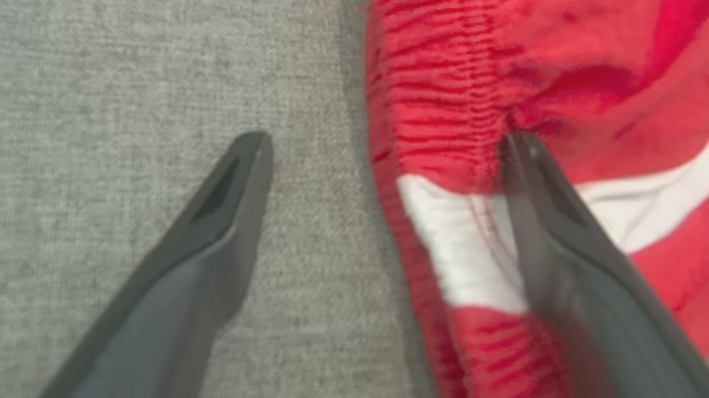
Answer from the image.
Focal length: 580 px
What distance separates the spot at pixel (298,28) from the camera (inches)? 4.5 inches
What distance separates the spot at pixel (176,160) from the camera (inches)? 3.8 inches
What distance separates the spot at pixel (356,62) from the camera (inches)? 4.5 inches
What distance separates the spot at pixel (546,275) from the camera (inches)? 3.2 inches
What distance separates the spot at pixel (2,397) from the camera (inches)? 3.2 inches
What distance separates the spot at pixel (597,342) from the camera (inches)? 2.8 inches
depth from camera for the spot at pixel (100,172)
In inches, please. 3.7 inches
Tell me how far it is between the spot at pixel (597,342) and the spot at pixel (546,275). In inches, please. 0.5 inches
